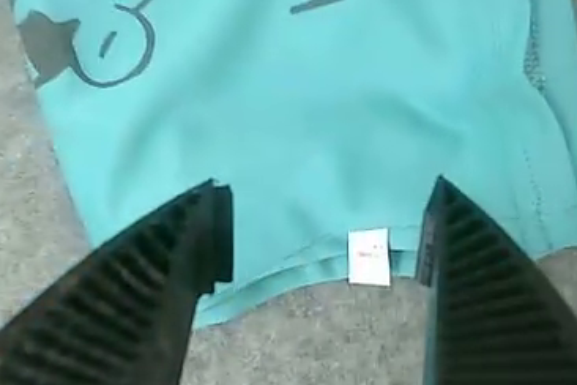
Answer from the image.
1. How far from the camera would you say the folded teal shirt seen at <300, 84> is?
roughly 22.5 centimetres
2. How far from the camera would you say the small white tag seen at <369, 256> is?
roughly 22.6 centimetres
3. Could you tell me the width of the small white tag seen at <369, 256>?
roughly 1.3 centimetres
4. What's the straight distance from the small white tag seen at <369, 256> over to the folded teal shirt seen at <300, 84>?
roughly 5.9 centimetres
